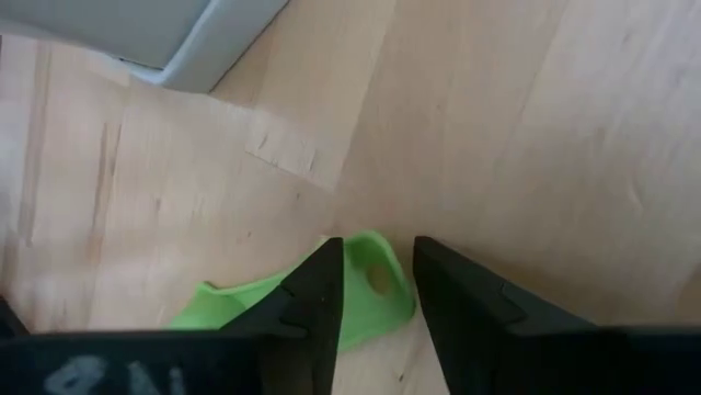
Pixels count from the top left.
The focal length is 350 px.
1. Give the lateral move that would center the gripper on the green cup located at column 362, row 296. (in millimetres)
left by 7 mm
